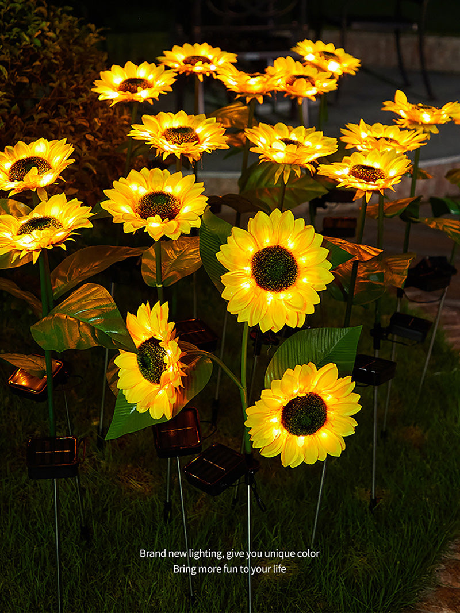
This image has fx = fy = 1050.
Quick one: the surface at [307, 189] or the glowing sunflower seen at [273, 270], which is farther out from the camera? surface at [307, 189]
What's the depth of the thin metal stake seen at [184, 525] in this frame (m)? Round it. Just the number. 1.5
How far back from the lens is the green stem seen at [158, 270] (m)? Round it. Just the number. 1.4
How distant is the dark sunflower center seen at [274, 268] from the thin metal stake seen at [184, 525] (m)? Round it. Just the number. 0.5
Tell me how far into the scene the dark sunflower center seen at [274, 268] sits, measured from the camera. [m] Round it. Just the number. 1.2
